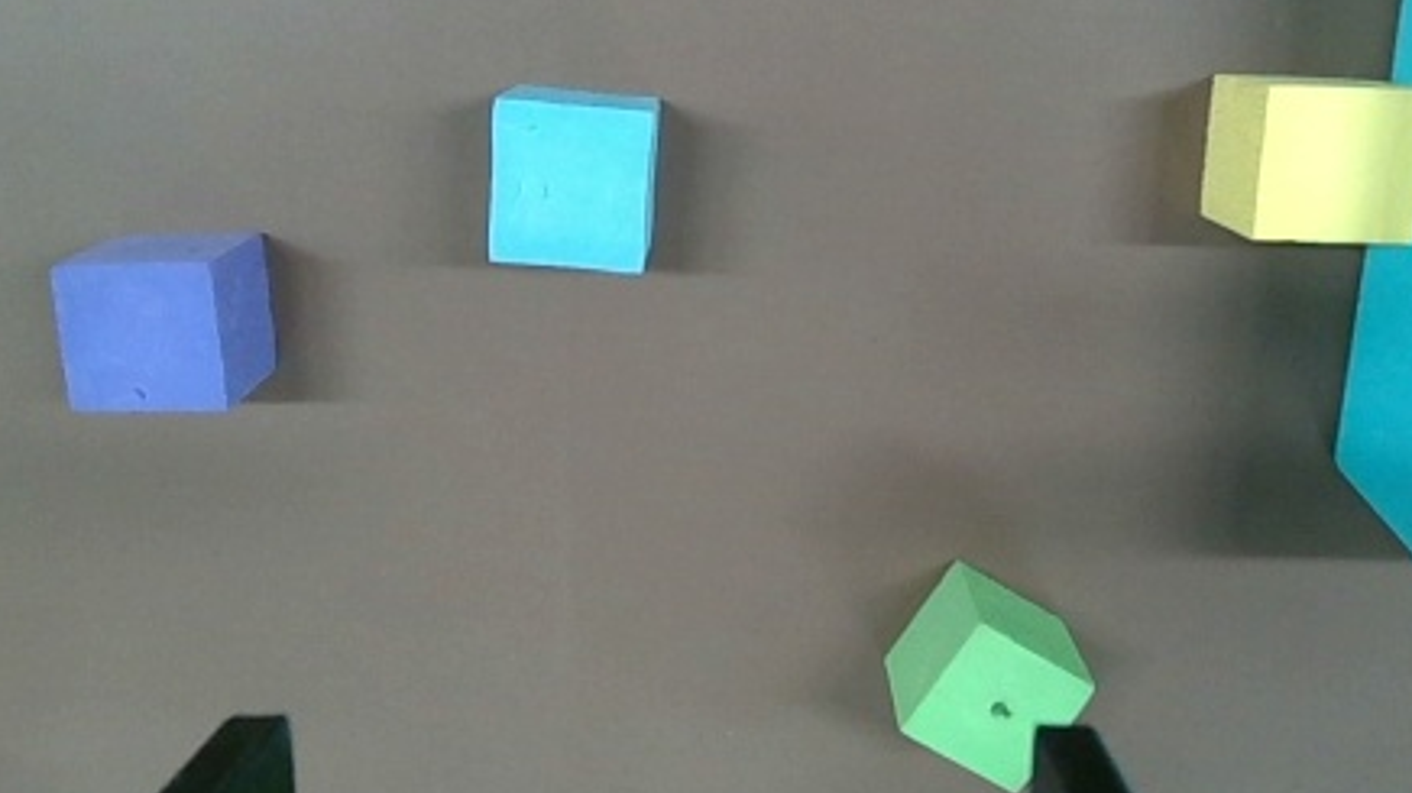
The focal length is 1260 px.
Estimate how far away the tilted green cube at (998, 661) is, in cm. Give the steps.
Real size ~ 7.8 cm
Opposite edges: (937, 754), (1036, 605)
Size in the image = sqrt((1036 - 937)**2 + (754 - 605)**2) = 179 px
Distance from the camera = focal length * real size / size in the image = 1260 * 7.8 / 179 = 54.9 cm
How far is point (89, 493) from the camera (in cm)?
55.9
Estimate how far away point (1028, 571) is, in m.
0.572
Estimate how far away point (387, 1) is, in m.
0.510
